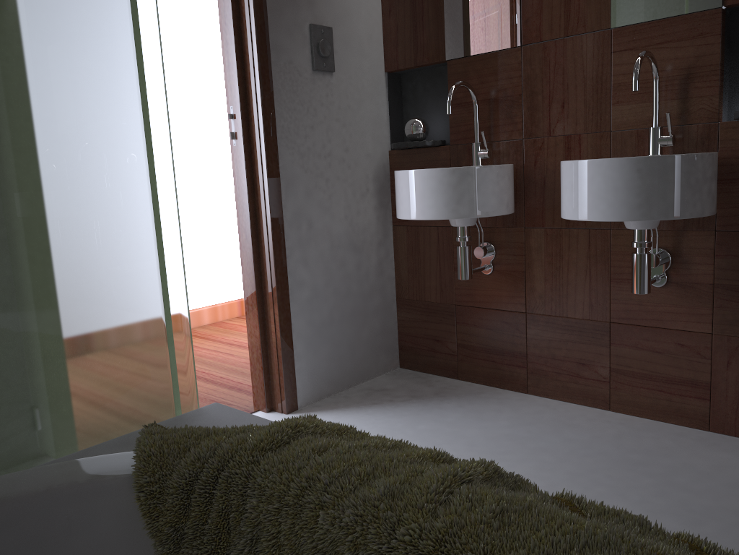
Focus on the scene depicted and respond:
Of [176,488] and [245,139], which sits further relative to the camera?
[245,139]

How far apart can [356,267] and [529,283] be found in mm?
690

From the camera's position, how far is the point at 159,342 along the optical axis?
1141 millimetres

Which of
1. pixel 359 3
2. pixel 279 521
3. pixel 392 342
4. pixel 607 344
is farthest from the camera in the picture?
pixel 392 342

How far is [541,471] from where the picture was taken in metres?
1.82

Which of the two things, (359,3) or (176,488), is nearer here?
(176,488)

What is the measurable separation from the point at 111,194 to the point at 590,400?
181cm

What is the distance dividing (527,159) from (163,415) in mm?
1615

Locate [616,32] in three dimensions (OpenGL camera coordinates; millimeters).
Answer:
(779, 772, -2016)

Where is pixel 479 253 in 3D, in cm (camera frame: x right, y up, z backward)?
(42, 9, -241)

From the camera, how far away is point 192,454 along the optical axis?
2.76 ft

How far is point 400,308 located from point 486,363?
0.46 meters

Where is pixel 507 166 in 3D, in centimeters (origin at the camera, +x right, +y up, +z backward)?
(46, 37, -213)

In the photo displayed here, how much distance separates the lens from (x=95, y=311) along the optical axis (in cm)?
105

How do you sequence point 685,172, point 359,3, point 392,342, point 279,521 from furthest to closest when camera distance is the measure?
point 392,342, point 359,3, point 685,172, point 279,521

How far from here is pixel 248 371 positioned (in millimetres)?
2926

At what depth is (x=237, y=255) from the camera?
161 inches

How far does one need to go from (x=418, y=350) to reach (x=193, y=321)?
1673 millimetres

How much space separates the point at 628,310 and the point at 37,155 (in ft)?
5.96

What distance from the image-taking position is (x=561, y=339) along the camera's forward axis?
231cm

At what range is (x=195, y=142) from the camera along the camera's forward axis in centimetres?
381

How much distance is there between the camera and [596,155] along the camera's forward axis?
212 centimetres

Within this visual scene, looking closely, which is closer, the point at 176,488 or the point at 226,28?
the point at 176,488
